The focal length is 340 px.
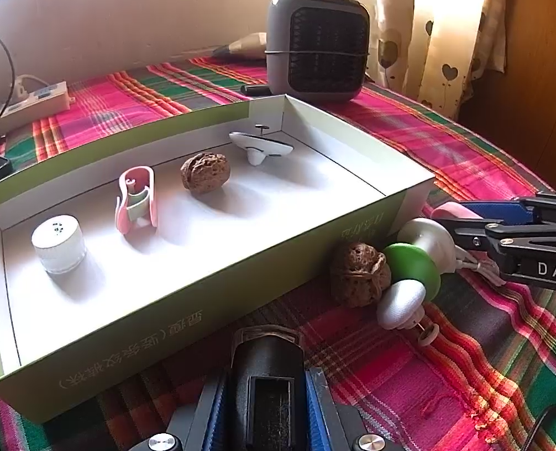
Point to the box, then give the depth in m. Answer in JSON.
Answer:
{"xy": [176, 297], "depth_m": 0.106}

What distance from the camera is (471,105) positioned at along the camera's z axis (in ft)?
3.035

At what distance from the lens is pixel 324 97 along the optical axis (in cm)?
37.0

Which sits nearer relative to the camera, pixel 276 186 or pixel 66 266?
pixel 66 266

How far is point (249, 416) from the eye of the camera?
0.090 m

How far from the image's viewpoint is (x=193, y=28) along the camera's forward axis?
540 mm

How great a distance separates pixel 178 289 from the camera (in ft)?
0.345

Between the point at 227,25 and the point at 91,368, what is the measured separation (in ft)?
2.122

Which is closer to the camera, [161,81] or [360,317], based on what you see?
[360,317]

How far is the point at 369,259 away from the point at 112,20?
569mm

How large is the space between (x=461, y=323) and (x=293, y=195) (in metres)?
0.127

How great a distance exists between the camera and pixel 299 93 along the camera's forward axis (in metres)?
0.355

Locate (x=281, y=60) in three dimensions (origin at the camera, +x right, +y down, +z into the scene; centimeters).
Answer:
(0.5, -17.6, 33.1)

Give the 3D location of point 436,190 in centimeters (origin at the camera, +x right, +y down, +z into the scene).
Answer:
(12.7, -3.2, 25.3)

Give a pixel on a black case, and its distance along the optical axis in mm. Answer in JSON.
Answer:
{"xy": [265, 414], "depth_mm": 92}

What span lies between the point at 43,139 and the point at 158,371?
29.0 cm

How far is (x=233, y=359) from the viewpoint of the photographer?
0.113m

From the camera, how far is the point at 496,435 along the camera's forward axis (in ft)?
0.344
